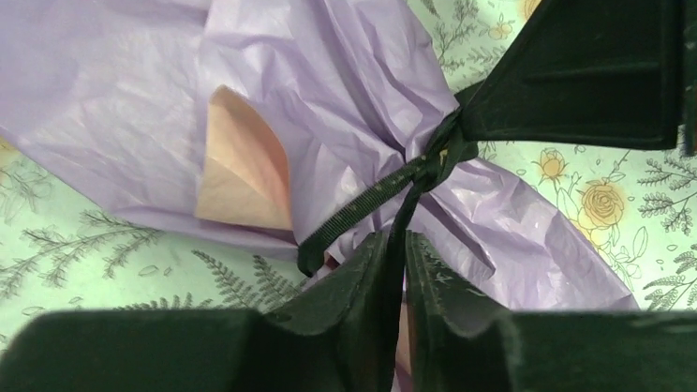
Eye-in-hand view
[request] is the claw on the left of the purple paper seen at 127,36? Reply YES or NO.
[reply] NO
[request] In the frame, is the black ribbon seen at 425,172 left or right of the gripper jaws?
[reply] Right
[request] Along the gripper's pointing axis, does a displacement of 6 centimeters leave the fingertips short of the plane level with the black ribbon seen at 425,172? Reply YES or NO.
[reply] NO
[request] Which way does the black ribbon seen at 425,172 have to go in the picture to reach the purple paper seen at 127,36? Up or down?
[reply] Up
[request] In the direction the gripper is pointing, would moving 5.1 centimeters leave the fingertips short of the purple paper seen at 127,36? Reply YES or NO.
[reply] YES
